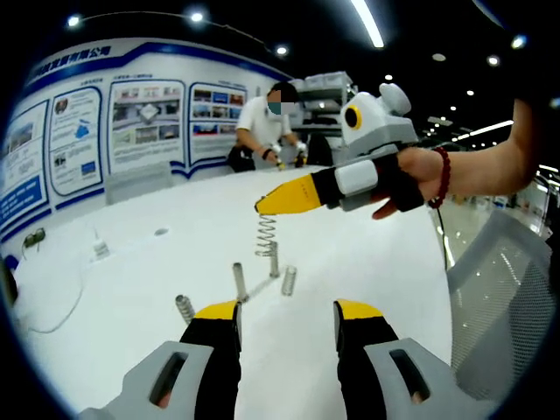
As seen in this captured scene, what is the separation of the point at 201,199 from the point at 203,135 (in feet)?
6.144

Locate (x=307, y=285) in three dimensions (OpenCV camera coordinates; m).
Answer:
(0.034, 0.104, 0.255)

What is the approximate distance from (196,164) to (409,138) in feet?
7.946

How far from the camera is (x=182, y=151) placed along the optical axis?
6.299ft

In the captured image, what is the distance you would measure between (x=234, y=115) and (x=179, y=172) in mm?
1156

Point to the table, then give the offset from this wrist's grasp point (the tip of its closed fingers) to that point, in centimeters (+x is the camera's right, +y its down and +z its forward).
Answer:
(368,263), offset (14.7, 2.9, 18.2)

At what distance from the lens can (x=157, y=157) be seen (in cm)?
167.3

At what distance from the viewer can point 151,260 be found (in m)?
0.285

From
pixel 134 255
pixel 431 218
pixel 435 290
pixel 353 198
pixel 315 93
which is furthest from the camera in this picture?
pixel 315 93

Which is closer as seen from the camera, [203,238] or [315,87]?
[203,238]

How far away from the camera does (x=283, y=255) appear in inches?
13.04

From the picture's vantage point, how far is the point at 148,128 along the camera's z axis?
1.468 m

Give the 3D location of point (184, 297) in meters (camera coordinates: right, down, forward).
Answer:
(-0.099, 0.082, 0.151)

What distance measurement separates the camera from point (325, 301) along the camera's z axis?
0.224 m

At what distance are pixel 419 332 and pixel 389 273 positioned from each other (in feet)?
0.418

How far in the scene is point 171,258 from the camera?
30.1 centimetres

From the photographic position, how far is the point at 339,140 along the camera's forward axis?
3233mm

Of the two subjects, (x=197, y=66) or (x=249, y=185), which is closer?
(x=249, y=185)
